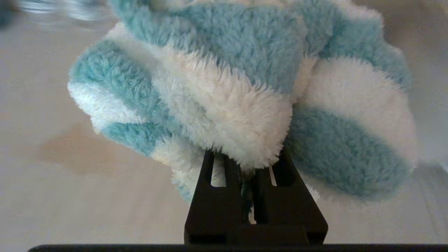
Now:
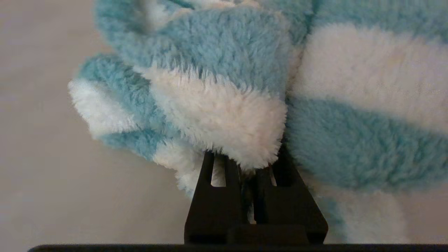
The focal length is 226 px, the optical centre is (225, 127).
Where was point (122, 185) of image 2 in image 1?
[48, 185]
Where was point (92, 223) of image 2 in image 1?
[39, 201]
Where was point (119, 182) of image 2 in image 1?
[47, 184]
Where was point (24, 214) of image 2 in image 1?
[12, 207]
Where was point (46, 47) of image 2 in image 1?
[2, 146]
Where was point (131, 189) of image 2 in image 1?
[52, 185]
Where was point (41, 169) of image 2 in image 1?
[14, 191]
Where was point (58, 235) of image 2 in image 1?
[27, 209]
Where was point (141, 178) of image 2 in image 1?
[56, 179]
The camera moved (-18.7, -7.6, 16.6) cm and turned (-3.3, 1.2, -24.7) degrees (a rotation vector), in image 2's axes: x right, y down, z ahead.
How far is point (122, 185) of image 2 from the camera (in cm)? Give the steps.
Match in image 1: (48, 185)
Lens distortion: small
With the camera's turn undone = (48, 185) rotated by (3.3, -1.2, 24.7) degrees = (35, 92)
Shift in y = 92 − 185 = -93 px
Pixels from centre = 92 − 127 = -35 px
Depth = (focal length × move down − pixels from centre × move ahead) ÷ shift = (226 × (-7.6) − (-35) × 16.6) ÷ (-93) = (-1717.6 − (-581)) ÷ (-93) = -1136.6 ÷ (-93) = 12.2 cm
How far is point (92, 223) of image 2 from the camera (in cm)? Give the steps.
Match in image 1: (39, 201)
Lens distortion: small
With the camera's turn undone = (39, 201) rotated by (3.3, -1.2, 24.7) degrees = (21, 103)
Shift in y = 103 − 223 = -120 px
Pixels from centre = 103 − 127 = -24 px
Depth = (focal length × move down − pixels from centre × move ahead) ÷ shift = (226 × (-7.6) − (-24) × 16.6) ÷ (-120) = (-1717.6 − (-398.4)) ÷ (-120) = -1319.2 ÷ (-120) = 11.0 cm
